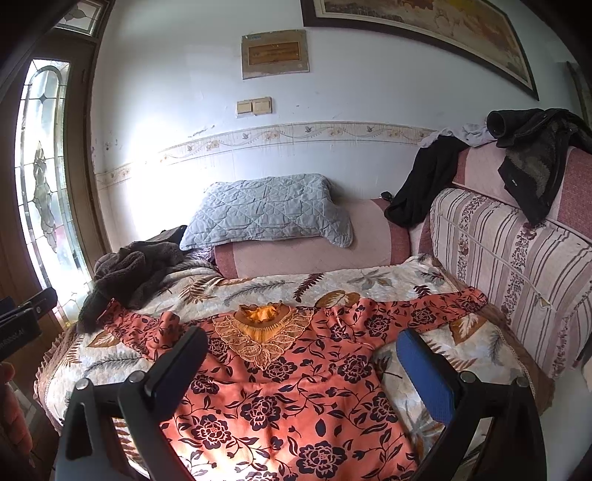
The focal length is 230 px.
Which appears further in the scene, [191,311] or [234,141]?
[234,141]

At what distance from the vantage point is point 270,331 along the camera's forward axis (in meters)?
0.56

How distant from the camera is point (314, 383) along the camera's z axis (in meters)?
0.40

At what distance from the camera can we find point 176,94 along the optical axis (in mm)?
821

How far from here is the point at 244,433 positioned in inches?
11.87

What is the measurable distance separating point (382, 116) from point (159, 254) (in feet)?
3.96

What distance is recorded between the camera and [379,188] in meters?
1.06

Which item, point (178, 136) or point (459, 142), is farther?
point (178, 136)

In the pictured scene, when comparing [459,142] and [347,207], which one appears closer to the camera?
[459,142]

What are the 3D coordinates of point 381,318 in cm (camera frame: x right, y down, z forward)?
(21.6, 15.4, 56.9)

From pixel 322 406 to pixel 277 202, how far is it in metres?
0.68

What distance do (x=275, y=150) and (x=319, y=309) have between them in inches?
30.28

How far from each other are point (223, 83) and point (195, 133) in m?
0.29

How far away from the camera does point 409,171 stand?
40.19 inches

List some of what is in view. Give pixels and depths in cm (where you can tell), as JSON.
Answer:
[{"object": "sofa", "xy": [518, 252]}, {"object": "pale wall", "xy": [370, 92], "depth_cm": 85.7}, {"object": "floral border strip", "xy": [296, 131], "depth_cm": 94.9}]

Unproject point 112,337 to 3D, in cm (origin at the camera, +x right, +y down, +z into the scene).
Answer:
(-58.8, 24.2, 50.0)

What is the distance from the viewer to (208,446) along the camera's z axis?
27.1 centimetres

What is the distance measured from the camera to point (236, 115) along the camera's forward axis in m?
0.90
